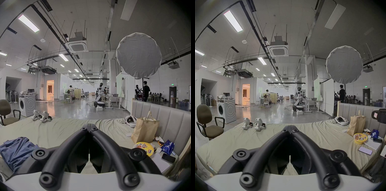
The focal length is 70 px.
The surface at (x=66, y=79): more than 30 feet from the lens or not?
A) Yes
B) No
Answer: B
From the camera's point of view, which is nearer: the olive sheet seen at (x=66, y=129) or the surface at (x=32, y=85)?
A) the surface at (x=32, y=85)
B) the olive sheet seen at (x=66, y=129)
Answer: B
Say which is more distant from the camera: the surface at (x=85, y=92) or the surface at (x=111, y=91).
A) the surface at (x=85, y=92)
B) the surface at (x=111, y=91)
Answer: A
